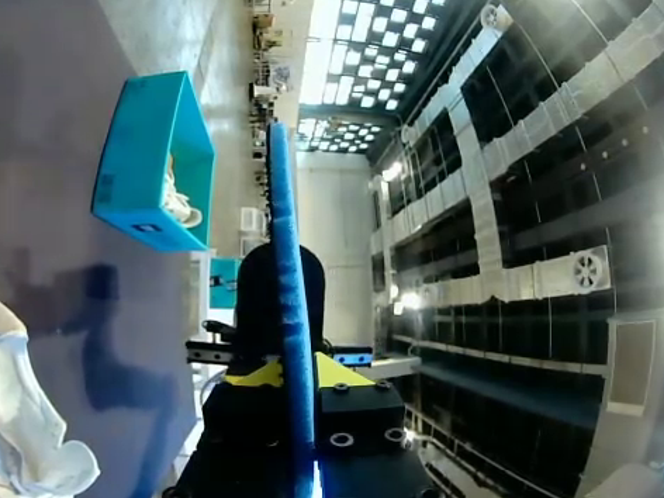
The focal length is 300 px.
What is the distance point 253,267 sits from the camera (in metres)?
0.22

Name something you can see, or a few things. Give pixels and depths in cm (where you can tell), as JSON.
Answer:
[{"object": "insole", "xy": [286, 262], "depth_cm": 8.2}, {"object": "shoe", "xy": [3, 404]}]

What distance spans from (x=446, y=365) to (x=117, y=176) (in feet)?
24.73

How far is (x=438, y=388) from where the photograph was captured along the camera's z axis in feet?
21.17

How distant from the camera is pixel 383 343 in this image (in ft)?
26.71

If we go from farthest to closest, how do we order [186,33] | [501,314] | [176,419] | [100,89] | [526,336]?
[501,314] → [526,336] → [186,33] → [176,419] → [100,89]

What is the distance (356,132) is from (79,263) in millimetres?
8971

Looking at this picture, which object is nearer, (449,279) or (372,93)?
(449,279)

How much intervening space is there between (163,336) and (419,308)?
763.7 centimetres

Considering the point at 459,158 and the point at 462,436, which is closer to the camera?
the point at 462,436

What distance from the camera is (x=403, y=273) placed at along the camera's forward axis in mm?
8256

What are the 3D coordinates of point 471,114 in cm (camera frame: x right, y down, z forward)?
(337.2, -311.7, 596.9)

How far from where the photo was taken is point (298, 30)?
6194mm

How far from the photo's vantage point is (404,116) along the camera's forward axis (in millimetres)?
8881

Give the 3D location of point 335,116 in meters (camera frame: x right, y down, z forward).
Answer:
(0.157, -3.981, 8.318)

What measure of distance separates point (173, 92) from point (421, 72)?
9.11 m

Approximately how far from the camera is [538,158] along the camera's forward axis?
4510mm

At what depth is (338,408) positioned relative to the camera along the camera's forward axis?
74 millimetres
